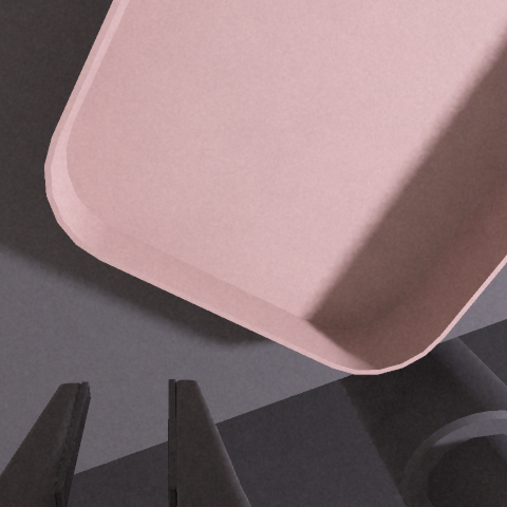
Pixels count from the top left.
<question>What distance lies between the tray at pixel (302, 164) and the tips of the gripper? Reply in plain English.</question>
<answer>The fingertips are 16.1 centimetres from the tray.</answer>
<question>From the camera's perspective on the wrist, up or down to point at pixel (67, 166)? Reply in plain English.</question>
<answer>Up, in the image.</answer>
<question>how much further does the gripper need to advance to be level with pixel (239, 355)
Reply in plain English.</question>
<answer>Pixel (239, 355) is 14.8 centimetres ahead.</answer>
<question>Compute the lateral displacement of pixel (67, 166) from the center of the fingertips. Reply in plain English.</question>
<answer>I'd say 3.8 centimetres to the left.</answer>
